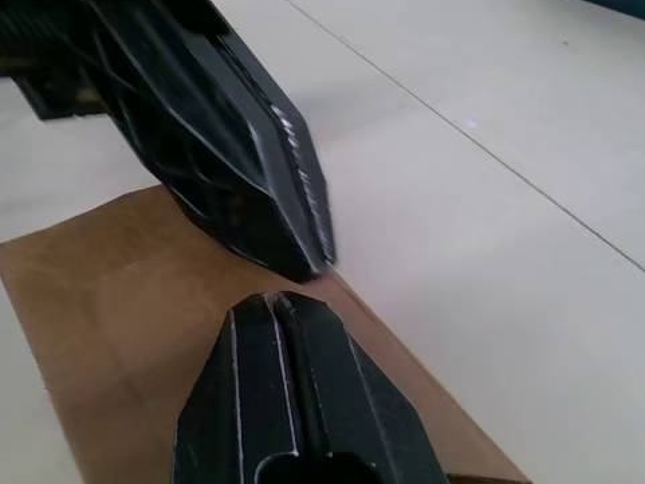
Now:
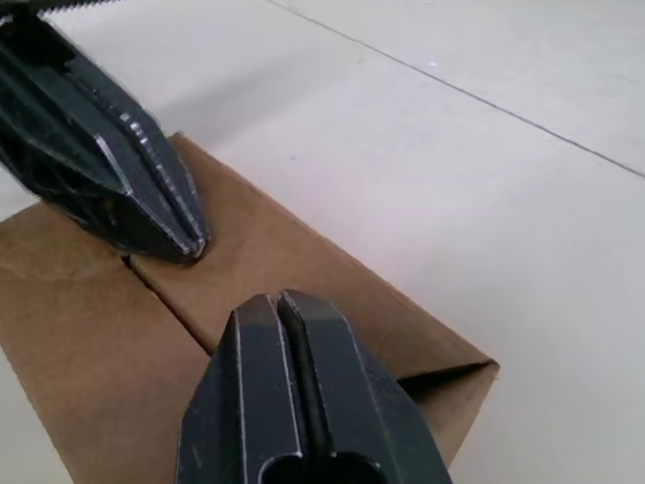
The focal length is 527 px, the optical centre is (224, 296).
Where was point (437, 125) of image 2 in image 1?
[466, 187]
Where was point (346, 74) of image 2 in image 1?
[387, 118]
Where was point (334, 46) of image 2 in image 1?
[380, 88]
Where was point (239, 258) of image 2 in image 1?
hidden
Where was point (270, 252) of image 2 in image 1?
hidden
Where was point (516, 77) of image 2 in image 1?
[549, 153]
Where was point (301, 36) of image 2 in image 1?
[349, 72]
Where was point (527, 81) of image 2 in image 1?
[559, 159]
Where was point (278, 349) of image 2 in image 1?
on the gripper
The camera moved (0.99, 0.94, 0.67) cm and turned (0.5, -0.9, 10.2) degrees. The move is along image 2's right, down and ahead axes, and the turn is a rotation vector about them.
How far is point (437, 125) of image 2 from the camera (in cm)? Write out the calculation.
Match in image 1: (466, 187)
Lens distortion: small
With the camera's turn undone = (466, 187) rotated by (-0.5, 0.9, -10.2) degrees = (453, 149)
Shift in y = 149 - 125 = 24 px
Pixels from centre = 149 - 296 = -147 px
Depth = (focal length · move down - pixels from centre · move ahead) / shift = (527 · 0.94 - (-147) · 0.67) / 24 = (495.38 - (-98.49)) / 24 = 593.87 / 24 = 24.7 cm
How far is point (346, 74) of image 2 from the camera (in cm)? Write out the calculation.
Match in image 1: (387, 118)
Lens distortion: small
With the camera's turn undone = (387, 118) rotated by (-0.5, 0.9, -10.2) degrees = (362, 96)
Shift in y = 96 - 74 = 22 px
Pixels from centre = 96 - 296 = -200 px
Depth = (focal length · move down - pixels from centre · move ahead) / shift = (527 · 0.94 - (-200) · 0.67) / 22 = (495.38 - (-134)) / 22 = 629.38 / 22 = 28.6 cm
